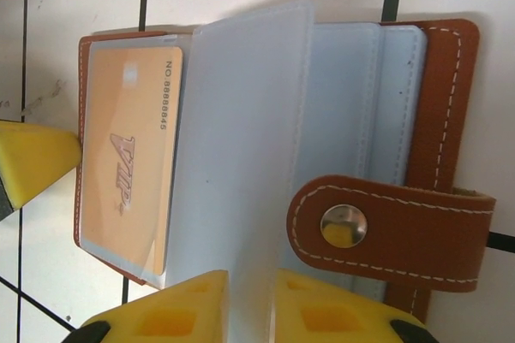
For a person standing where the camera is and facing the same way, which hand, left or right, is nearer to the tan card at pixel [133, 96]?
Left.

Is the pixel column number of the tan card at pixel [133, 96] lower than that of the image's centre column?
Yes.

